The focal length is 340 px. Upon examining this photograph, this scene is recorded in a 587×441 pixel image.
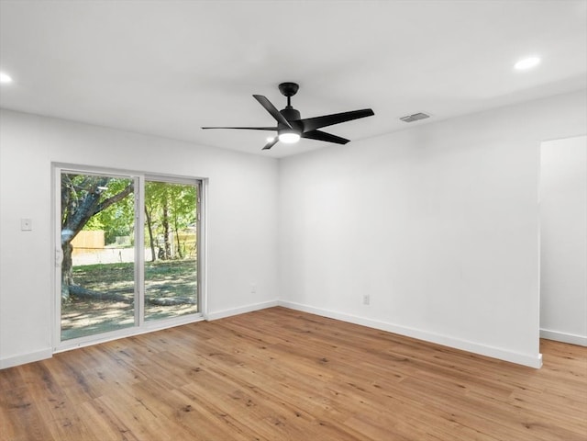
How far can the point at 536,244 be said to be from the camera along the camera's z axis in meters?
3.20

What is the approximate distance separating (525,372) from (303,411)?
211 cm

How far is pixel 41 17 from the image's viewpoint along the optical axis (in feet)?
6.22

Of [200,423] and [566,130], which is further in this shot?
[566,130]

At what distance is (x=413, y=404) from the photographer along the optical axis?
2521 millimetres

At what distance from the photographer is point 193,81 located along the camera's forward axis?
2750 mm

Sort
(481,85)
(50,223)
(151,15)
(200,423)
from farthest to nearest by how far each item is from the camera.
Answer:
1. (50,223)
2. (481,85)
3. (200,423)
4. (151,15)

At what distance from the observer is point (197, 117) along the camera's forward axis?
3613 mm

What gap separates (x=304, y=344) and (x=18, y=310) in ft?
9.60

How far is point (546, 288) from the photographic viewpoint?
13.2 feet

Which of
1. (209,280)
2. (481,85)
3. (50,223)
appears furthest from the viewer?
(209,280)

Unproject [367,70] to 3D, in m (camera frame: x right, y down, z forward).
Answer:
(0.56, -1.14, 2.58)

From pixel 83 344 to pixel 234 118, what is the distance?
3021mm

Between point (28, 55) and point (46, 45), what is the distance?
0.79 ft

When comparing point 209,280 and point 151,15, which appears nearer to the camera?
point 151,15

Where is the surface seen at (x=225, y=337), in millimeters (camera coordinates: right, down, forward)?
(-820, 1403, 4062)

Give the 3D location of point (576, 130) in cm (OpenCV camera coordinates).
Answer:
(252, -80, 301)

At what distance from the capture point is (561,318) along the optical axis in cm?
390

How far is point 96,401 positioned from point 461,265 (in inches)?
142

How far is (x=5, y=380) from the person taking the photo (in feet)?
9.73

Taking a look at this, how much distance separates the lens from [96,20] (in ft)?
6.33

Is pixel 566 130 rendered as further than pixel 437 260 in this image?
No

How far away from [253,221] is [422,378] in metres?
3.33
